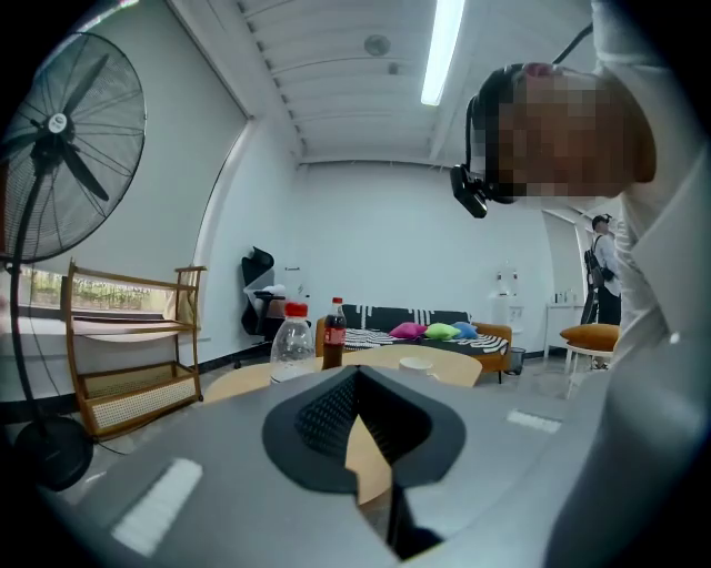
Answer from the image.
For this image, determine the depth of the surface at column 430, row 242.

1.98 m

For this image, determine the depth of the surface at column 438, row 284.

1.91 m

Between the tabletop near column 238, row 381 and the surface at column 249, row 209, which is nearer the lens?

the tabletop near column 238, row 381

